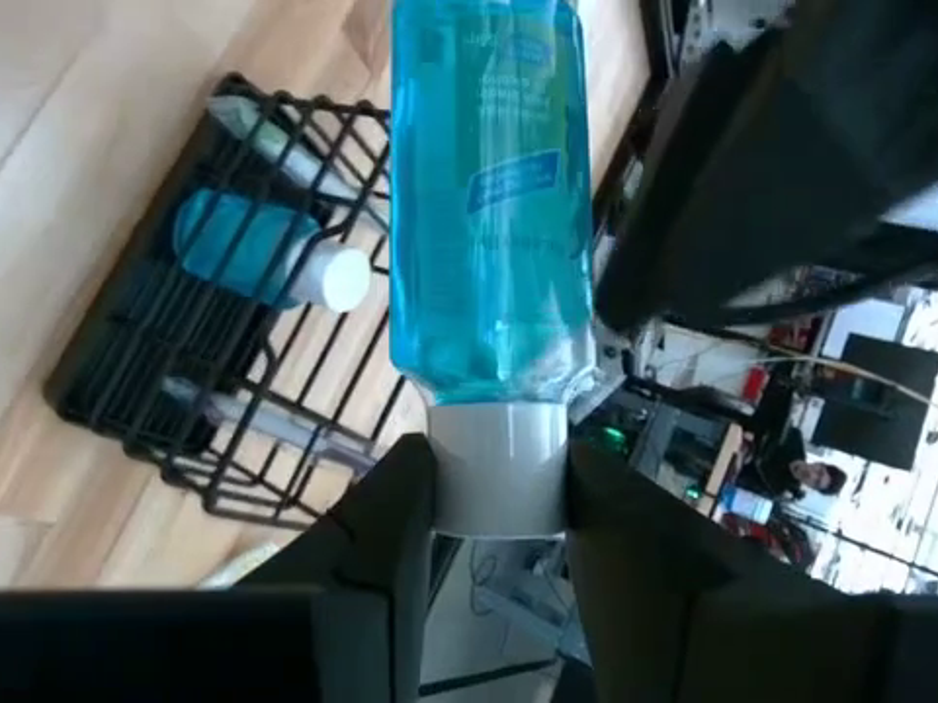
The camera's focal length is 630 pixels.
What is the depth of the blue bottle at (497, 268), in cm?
9.5
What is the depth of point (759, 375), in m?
3.465
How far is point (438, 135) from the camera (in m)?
0.092
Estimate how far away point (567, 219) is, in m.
0.093
